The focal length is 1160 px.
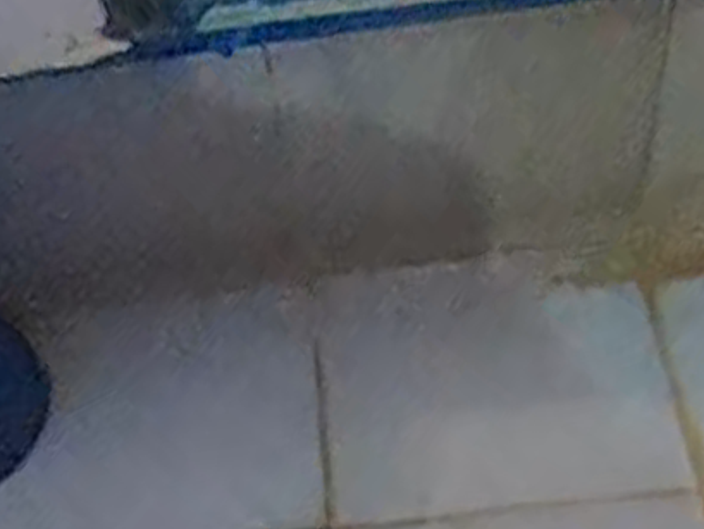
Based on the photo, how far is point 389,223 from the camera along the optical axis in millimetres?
668

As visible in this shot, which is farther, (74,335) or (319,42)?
(74,335)

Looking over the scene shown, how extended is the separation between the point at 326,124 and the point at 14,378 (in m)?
0.228

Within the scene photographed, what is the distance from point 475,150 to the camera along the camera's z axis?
0.636 metres

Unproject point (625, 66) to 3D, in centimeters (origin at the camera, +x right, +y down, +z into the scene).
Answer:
(14.3, -10.3, 60.5)

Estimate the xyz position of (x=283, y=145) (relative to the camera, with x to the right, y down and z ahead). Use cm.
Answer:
(-3.6, -6.3, 61.4)

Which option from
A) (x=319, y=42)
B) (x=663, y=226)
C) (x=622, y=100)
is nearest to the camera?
(x=319, y=42)

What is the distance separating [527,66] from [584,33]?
0.034 metres

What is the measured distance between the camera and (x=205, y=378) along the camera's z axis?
65.9cm

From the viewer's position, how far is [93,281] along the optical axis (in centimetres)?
64.5

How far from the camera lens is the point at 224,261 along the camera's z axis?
661 mm

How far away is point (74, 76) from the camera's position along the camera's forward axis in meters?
0.574

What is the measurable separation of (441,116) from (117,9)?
0.566 ft

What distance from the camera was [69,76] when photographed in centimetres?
57.4

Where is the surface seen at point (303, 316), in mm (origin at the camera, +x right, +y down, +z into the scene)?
(-28, 30, 670)

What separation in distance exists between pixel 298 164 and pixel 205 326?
0.362 feet

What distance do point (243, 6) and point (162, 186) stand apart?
4.47 inches

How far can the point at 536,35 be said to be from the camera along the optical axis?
57.4 cm

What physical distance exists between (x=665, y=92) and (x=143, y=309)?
1.026 ft

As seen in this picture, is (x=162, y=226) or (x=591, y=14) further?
(x=162, y=226)

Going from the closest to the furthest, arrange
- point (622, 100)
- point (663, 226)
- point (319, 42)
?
point (319, 42) < point (622, 100) < point (663, 226)

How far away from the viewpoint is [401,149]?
62.7cm

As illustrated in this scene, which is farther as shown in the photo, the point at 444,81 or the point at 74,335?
the point at 74,335
